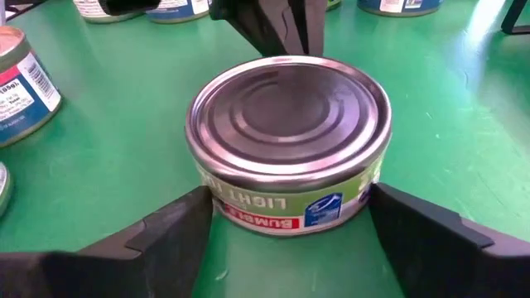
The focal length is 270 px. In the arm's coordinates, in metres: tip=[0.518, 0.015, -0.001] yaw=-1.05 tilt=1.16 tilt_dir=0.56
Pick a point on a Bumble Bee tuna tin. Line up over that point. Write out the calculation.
Bumble Bee tuna tin: pixel (290, 141)
Going straight down, the gripper lands at: (294, 195)
Gap right in the image: about -0.001 m
Gap up in the image: about 0.004 m
Image right, in the arm's axes = (cos(yaw), sin(yaw)) = (cos(-1.05), sin(-1.05)) = (0.498, -0.867)
Image up, in the arm's axes = (-sin(yaw), cos(yaw)) = (0.867, 0.498)
Move = gap right * image right + gap up * image up = -0.001 * (0.498, -0.867) + 0.004 * (0.867, 0.498) = (0.003, 0.003) m
New position = tip + move = (0.518, 0.015) + (0.003, 0.003) = (0.521, 0.018) m
Length of the move = sqrt(0.003^2 + 0.003^2) = 0.004 m
Lined up before the move (within 0.02 m)? 0.004 < 0.02, so yes
